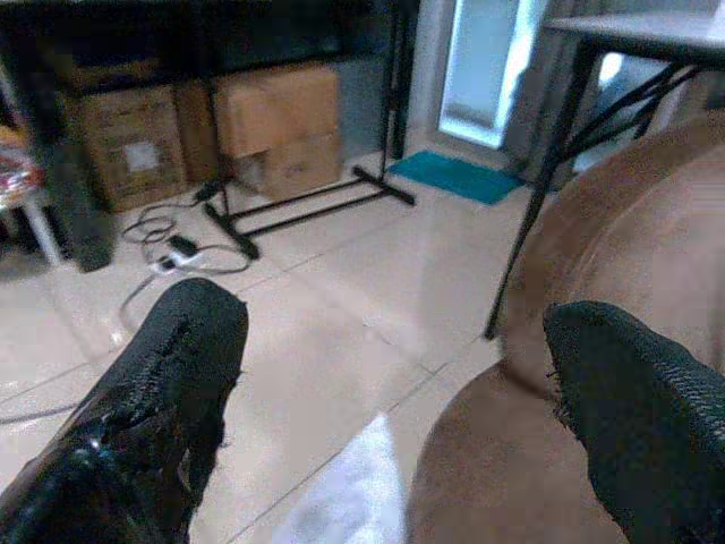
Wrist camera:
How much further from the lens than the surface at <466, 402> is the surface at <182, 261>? Around 0.73 m.
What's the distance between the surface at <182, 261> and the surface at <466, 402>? Around 0.98 m.
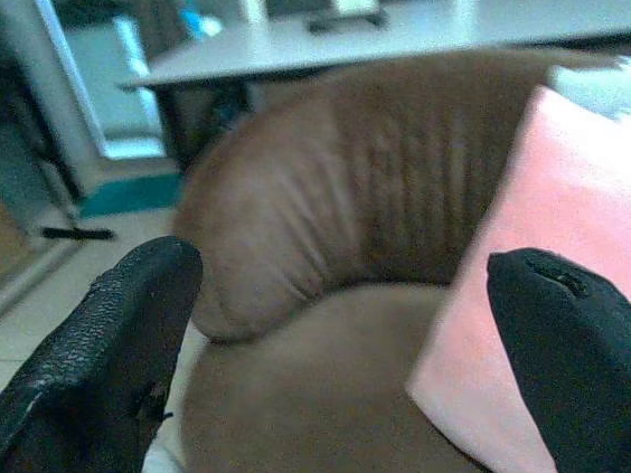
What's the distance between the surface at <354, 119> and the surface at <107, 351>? Around 0.71 m.
